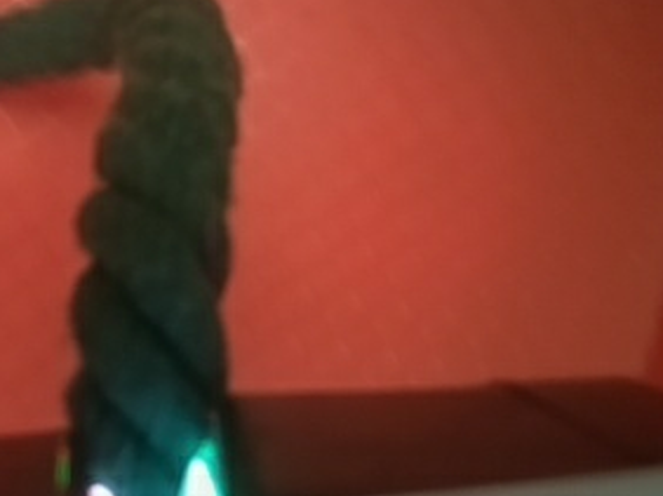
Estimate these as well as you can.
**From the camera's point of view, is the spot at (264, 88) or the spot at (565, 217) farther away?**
The spot at (565, 217)

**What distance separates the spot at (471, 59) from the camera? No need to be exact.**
Around 185mm

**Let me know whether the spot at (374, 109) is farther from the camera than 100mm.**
Yes

